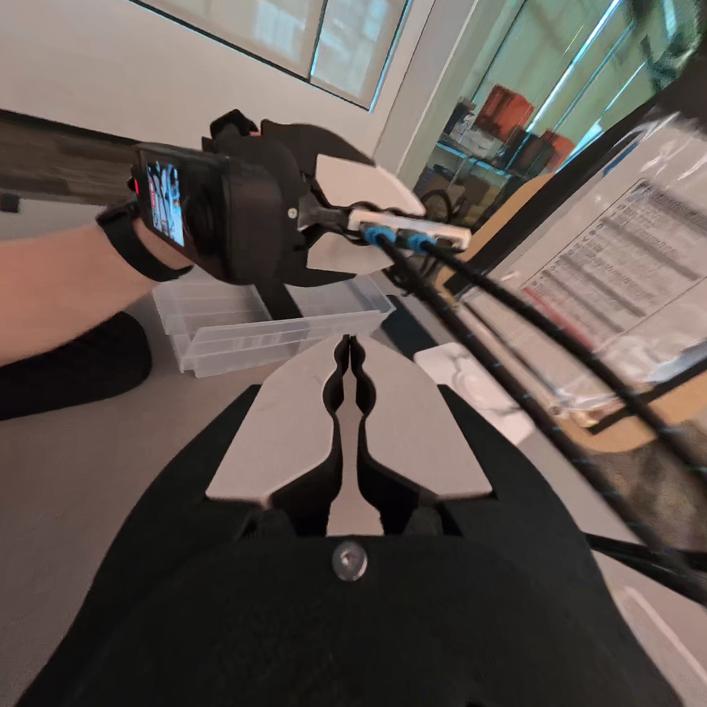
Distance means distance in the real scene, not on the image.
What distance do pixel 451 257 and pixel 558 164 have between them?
5.69m

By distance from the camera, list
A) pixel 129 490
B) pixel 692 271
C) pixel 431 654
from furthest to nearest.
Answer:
1. pixel 692 271
2. pixel 129 490
3. pixel 431 654

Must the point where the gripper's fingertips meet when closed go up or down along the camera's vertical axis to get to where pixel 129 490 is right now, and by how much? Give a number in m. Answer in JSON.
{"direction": "down", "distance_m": 0.132}

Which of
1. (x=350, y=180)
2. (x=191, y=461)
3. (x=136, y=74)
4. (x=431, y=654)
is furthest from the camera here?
(x=136, y=74)

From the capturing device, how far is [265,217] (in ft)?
0.36

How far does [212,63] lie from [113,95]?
2.223 ft

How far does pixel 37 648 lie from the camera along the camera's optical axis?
7.72 inches

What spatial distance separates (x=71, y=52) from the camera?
1686mm

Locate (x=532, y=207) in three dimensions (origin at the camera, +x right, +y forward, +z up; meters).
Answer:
(0.253, 0.419, 0.206)

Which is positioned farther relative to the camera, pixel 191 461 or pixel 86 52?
pixel 86 52

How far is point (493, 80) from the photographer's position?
3439 millimetres

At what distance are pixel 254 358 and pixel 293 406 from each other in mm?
320

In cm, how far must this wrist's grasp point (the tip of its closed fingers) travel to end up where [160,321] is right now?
36.5

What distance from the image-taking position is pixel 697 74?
37.3 cm

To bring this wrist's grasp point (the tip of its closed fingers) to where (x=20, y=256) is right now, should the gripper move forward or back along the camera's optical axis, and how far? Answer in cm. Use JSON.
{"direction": "forward", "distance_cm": 7.8}

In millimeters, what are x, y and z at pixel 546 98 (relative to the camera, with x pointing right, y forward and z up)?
(2663, 4090, 3521)

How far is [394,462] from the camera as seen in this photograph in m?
0.07

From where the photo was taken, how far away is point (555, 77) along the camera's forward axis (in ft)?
12.82

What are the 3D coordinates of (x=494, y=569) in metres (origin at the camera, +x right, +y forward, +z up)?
(0.023, 0.049, -0.036)

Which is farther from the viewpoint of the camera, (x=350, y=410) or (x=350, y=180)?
(x=350, y=410)

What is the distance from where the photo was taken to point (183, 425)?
1.063ft

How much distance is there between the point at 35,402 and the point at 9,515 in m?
0.10

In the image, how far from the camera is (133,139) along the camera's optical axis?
210.4 centimetres

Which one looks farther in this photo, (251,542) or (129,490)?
(129,490)

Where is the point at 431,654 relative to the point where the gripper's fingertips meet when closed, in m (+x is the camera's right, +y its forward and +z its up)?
(0.012, -0.104, -0.048)

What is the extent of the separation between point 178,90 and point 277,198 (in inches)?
112.77

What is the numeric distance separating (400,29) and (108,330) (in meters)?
3.54
